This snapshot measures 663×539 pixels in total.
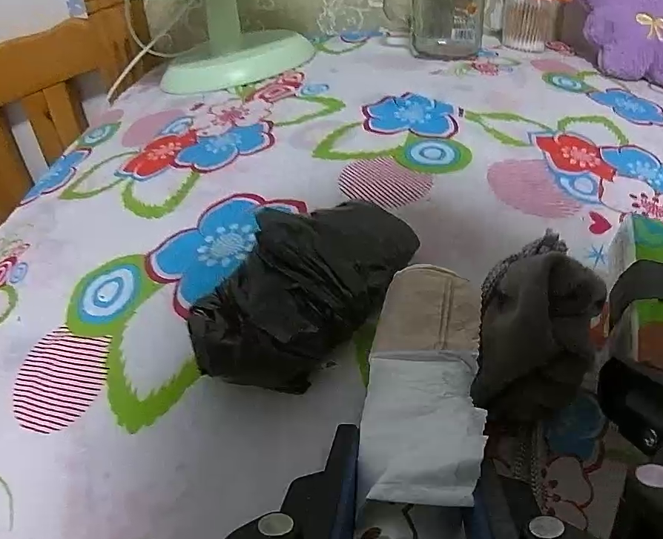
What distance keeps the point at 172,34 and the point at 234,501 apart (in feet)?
1.959

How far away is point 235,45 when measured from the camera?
442 millimetres

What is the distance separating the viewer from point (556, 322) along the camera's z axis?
0.110 meters

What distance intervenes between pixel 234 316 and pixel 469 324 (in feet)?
0.256

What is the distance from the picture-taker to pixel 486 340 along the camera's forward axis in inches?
4.74

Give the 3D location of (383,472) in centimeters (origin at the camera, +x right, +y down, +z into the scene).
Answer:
(1.0, 4.4, 9.2)

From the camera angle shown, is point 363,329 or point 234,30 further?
point 234,30

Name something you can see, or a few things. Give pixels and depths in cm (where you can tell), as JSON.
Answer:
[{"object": "crumpled black bag", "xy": [290, 293], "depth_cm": 15.3}, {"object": "flowered tablecloth", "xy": [177, 433], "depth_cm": 15.1}, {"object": "dark grey sock", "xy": [537, 337], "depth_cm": 11.0}, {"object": "glass jar", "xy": [449, 1]}, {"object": "purple plush toy", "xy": [630, 10], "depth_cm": 36.6}]

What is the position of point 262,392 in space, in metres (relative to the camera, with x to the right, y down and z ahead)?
(-0.026, 0.044, 0.161)

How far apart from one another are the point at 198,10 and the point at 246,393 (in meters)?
0.548

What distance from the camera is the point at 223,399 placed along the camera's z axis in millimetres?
160

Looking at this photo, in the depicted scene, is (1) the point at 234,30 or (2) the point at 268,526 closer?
(2) the point at 268,526

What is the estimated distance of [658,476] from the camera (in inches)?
2.08

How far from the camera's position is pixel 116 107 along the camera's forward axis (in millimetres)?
438

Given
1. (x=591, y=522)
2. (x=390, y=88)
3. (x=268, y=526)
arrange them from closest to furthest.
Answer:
1. (x=268, y=526)
2. (x=591, y=522)
3. (x=390, y=88)

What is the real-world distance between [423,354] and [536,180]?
0.559 feet

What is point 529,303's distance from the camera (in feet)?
0.366

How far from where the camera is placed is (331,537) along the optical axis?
0.070 metres
